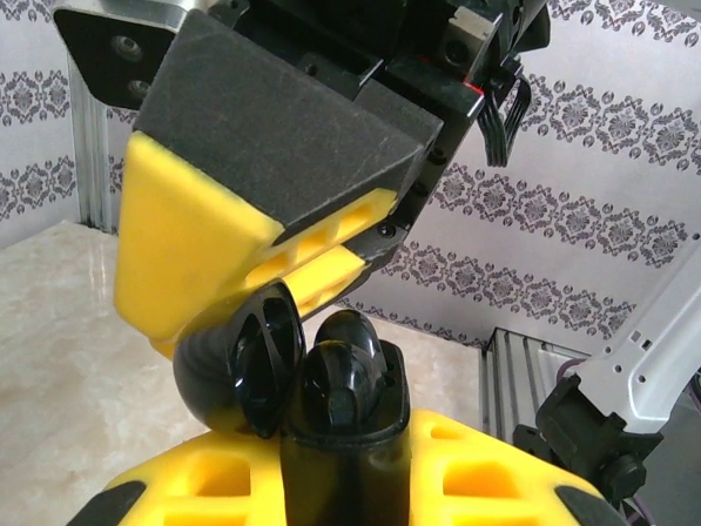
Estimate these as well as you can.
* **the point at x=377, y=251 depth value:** 14.5 cm
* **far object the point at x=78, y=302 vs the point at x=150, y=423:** the point at x=78, y=302
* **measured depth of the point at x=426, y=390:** 58.2 cm
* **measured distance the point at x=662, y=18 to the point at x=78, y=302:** 79.0 cm
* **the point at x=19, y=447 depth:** 40.4 cm
